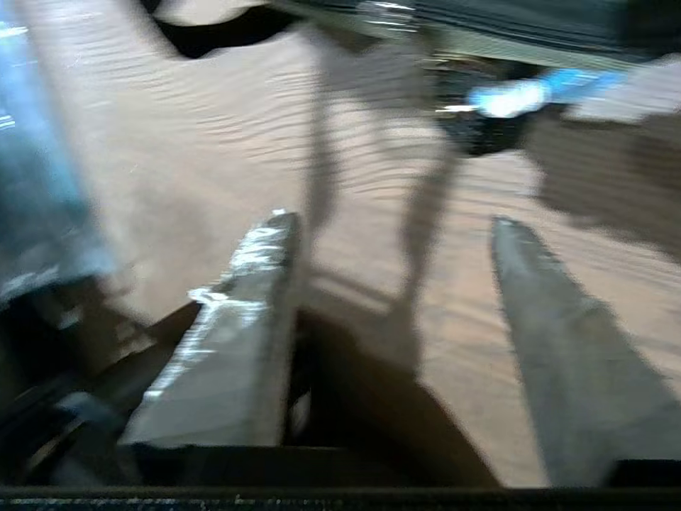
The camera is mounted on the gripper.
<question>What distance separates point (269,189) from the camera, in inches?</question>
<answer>Around 16 inches.</answer>
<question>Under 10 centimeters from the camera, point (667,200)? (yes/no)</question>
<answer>No</answer>
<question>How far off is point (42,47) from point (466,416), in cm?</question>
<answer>It comes to 55 centimeters.</answer>
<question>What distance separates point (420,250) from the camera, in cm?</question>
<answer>Roughly 36 centimeters from the viewpoint.</answer>
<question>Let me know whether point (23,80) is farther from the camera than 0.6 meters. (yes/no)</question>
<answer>No</answer>
